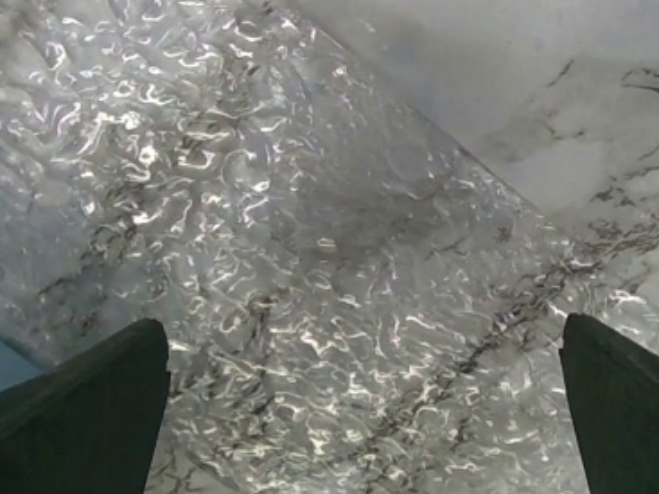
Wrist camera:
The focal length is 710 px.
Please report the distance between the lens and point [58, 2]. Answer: The camera is 180 mm from point [58, 2].
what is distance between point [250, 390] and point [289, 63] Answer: Around 91 mm, point to point.
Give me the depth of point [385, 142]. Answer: Somewhere near 178 mm.
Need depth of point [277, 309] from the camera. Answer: Its depth is about 194 mm.
